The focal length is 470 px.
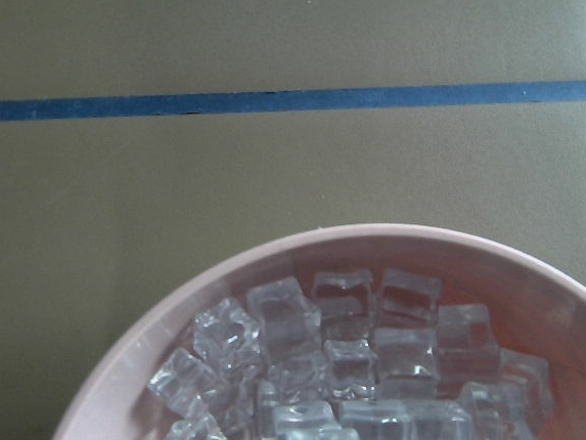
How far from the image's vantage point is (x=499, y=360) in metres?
0.180

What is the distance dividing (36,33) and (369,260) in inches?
7.83

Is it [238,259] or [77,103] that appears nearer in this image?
[238,259]

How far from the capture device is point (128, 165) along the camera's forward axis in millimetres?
233

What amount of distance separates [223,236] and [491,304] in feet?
0.406

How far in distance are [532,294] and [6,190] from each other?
0.770ft

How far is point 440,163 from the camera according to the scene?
0.234 meters

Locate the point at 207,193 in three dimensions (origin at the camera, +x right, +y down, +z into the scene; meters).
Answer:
(-0.042, -0.013, 0.233)

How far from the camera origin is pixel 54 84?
0.233 m

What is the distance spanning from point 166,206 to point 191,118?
45 millimetres

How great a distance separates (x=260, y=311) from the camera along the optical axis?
17.8cm

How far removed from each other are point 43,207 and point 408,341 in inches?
7.15

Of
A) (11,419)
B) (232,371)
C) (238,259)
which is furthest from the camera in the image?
(11,419)

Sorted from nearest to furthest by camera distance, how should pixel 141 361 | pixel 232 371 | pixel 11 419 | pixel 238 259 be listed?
pixel 238 259 → pixel 141 361 → pixel 232 371 → pixel 11 419

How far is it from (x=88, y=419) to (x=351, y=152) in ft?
0.522

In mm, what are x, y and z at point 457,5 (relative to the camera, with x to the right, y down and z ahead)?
(83, -108, 236)

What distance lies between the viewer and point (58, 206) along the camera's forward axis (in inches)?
9.12

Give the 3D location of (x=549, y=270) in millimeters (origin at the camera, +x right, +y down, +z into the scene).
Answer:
(73, 14, 135)

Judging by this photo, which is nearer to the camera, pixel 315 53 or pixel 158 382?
pixel 158 382

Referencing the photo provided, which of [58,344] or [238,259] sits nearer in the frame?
[238,259]

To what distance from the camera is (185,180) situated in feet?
0.764

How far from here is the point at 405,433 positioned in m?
0.172

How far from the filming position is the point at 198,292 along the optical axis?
0.139m
